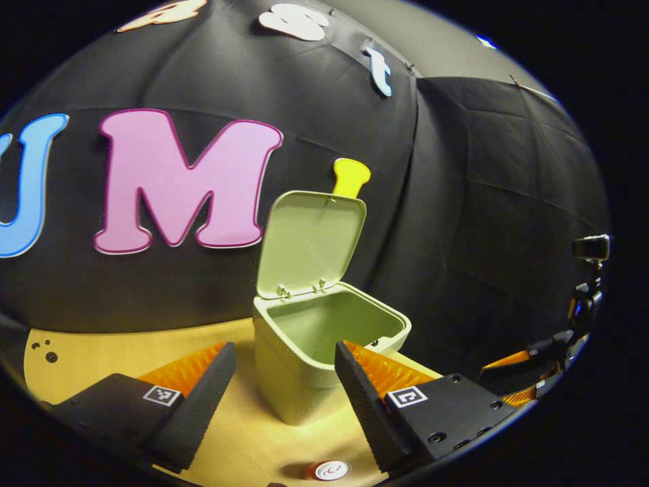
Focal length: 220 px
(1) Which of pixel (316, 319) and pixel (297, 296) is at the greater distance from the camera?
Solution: pixel (316, 319)
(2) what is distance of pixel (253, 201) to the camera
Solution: 41.7 cm
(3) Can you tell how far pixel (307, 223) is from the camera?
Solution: 31.6 cm
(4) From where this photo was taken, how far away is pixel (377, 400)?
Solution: 7.2 cm
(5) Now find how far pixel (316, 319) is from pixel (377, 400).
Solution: 37.9 cm
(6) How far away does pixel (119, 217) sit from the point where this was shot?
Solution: 24.3 cm
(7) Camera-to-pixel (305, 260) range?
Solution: 34.9 cm
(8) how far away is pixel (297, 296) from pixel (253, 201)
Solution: 23.3 cm
